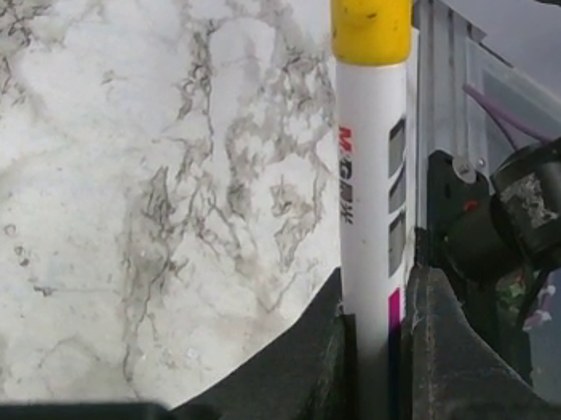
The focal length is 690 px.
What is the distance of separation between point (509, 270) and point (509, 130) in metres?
0.23

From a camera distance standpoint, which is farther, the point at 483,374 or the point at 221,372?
the point at 221,372

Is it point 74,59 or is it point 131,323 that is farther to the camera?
point 74,59

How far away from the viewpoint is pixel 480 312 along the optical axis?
550 millimetres

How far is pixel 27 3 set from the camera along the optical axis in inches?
17.87

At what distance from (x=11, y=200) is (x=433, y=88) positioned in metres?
0.41

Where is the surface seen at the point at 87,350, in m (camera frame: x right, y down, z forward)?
(-0.095, 0.071, 0.378)

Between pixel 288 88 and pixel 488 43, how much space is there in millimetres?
333

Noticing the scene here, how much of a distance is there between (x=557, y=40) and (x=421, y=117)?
0.810 feet

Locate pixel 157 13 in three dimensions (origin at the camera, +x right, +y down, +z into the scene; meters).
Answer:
(-0.083, -0.138, 0.509)

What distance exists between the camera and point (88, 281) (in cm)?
39.5

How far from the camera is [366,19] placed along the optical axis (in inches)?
3.54

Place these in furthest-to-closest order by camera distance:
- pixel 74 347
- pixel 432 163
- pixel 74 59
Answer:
1. pixel 432 163
2. pixel 74 59
3. pixel 74 347

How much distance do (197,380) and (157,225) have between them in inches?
3.72

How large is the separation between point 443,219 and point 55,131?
30.5 cm

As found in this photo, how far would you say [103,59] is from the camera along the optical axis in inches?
18.33

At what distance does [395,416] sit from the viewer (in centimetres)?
11.1

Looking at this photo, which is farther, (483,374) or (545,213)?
(545,213)

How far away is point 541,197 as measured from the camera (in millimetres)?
462

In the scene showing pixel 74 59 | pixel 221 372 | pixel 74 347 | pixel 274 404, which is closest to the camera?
pixel 274 404

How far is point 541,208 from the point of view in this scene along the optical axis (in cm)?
46.2

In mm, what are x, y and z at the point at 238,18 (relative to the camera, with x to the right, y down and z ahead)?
(-30, -150, 554)

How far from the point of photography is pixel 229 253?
1.481 ft
